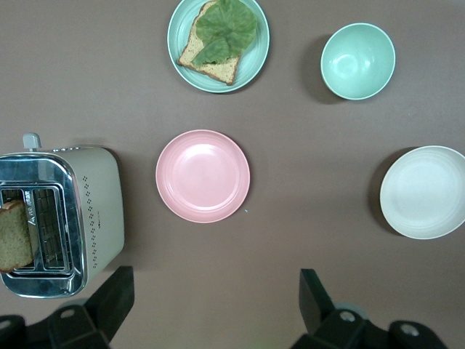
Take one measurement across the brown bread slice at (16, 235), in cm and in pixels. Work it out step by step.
True size ≈ 11.3 cm
Edges: (16, 200), (16, 268)
Apparent size = 268 − 200 = 68 px
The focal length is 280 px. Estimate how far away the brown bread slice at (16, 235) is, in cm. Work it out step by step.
Distance = focal length × true size ÷ apparent size = 280 × 11.3 ÷ 68 = 46.5 cm
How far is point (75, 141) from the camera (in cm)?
60.7
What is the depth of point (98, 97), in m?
0.589
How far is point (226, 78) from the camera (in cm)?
55.4
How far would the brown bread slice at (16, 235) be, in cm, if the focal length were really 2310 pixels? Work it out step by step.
Distance = focal length × true size ÷ apparent size = 2310 × 11.3 ÷ 68 = 383.9 cm
